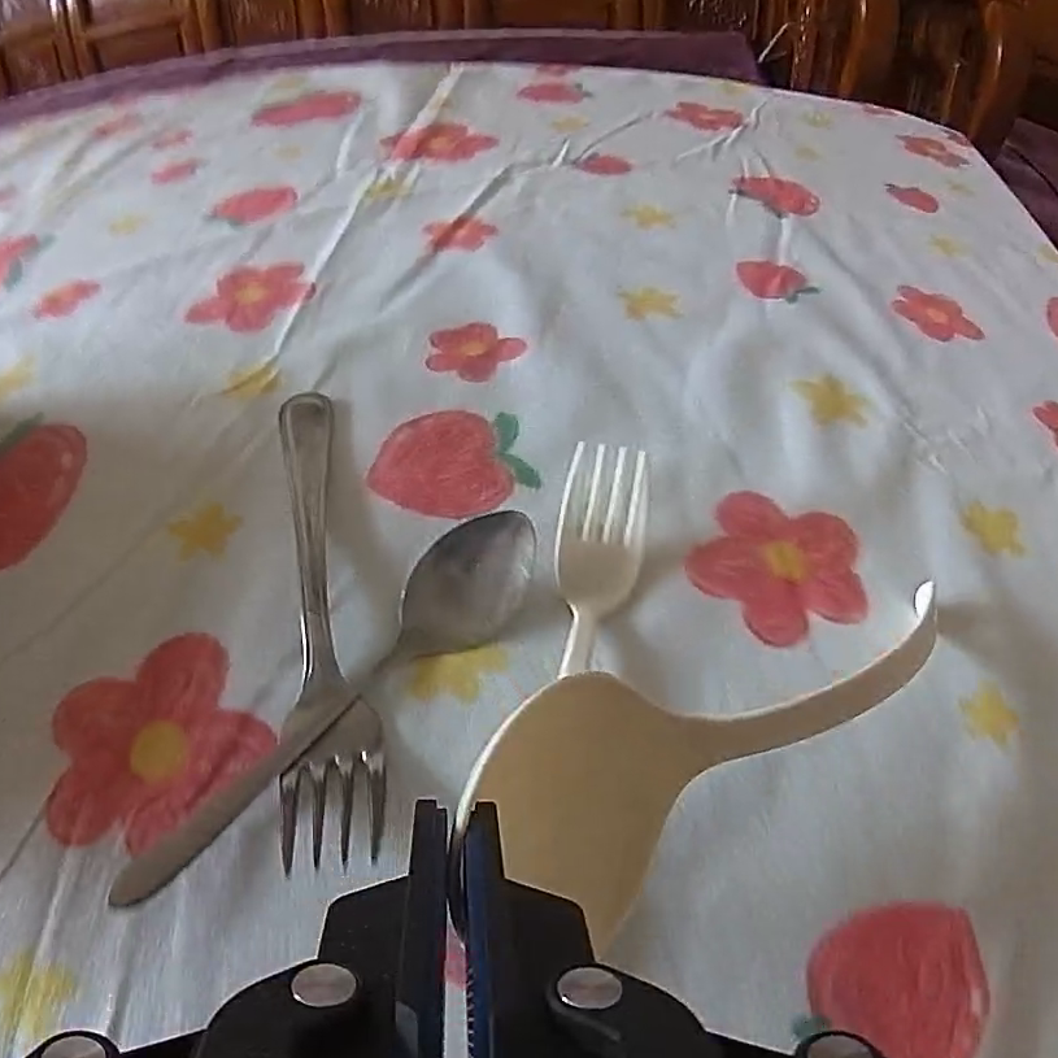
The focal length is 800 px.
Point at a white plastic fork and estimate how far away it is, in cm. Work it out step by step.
Position in the image: (599, 549)
Opposite edges: (556, 558), (639, 567)
Size in the image = √((639 − 556)² + (567 − 558)²) = 83 px
Actual size ≈ 2.4 cm
Depth = focal length × actual size ÷ size in the image = 800 × 2.4 ÷ 83 = 23.1 cm
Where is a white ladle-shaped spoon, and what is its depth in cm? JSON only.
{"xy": [584, 773], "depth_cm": 14.9}
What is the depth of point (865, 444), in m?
0.245
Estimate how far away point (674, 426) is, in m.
0.254
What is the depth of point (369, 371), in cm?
28.0
